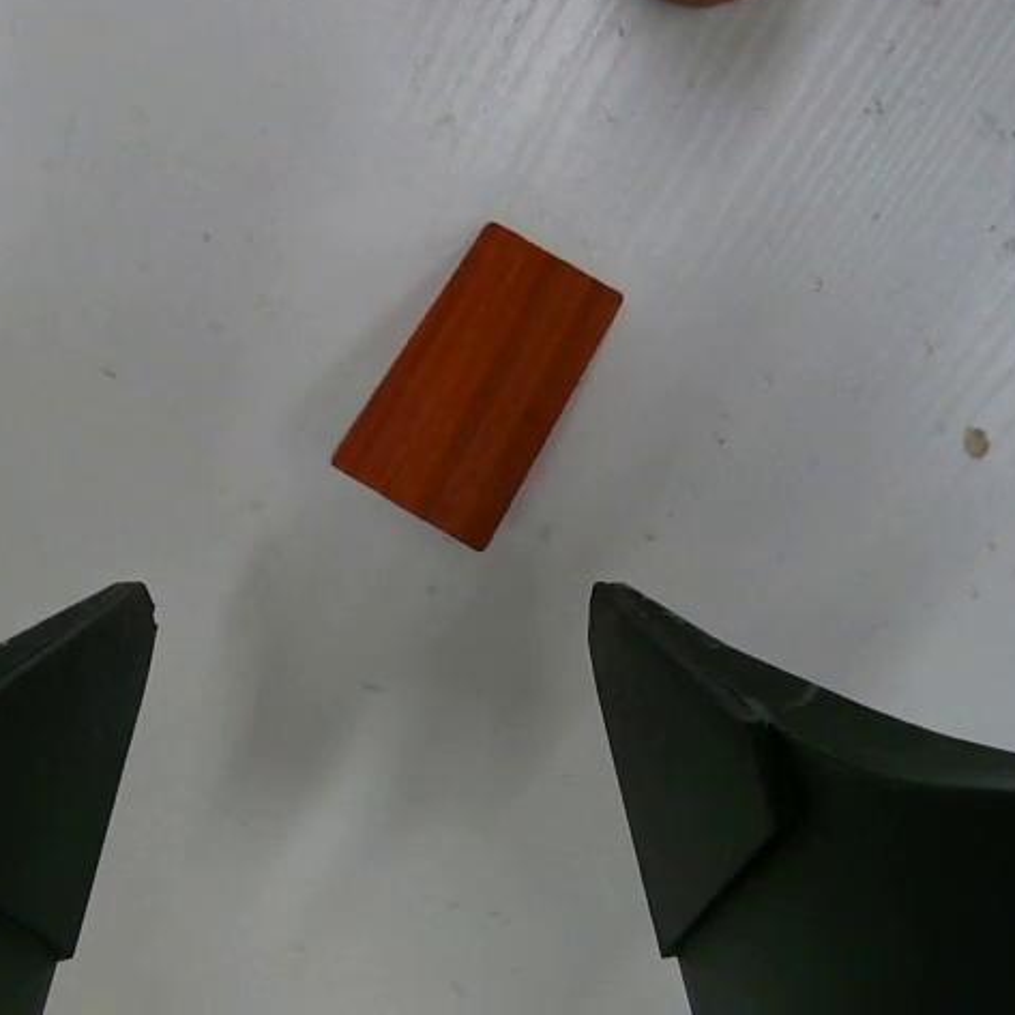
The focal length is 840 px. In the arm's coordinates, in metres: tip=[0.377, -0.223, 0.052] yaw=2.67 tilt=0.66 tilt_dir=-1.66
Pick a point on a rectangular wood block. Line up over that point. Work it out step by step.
Rectangular wood block: at (445, 440)
Going straight down, the gripper lands at: (415, 542)
Offset right in the picture ≈ 0.014 m
Offset up in the picture ≈ 0.030 m
Picture right, in the arm's axes = (cos(yaw), sin(yaw)) = (cos(2.67), sin(2.67)) = (-0.891, 0.454)
Picture up, in the arm's axes = (-sin(yaw), cos(yaw)) = (-0.454, -0.891)
Move = offset right * picture right + offset up * picture up = 0.014 * (-0.891, 0.454) + 0.030 * (-0.454, -0.891) = (-0.026, -0.020) m
Goal = tip + move = (0.377, -0.223) + (-0.026, -0.020) = (0.351, -0.243) m
Distance to move = sqrt((-0.026)^2 + (-0.020)^2) = 0.033 m
Lined up before the move (within 0.02 m)? 0.033 >= 0.02, so no
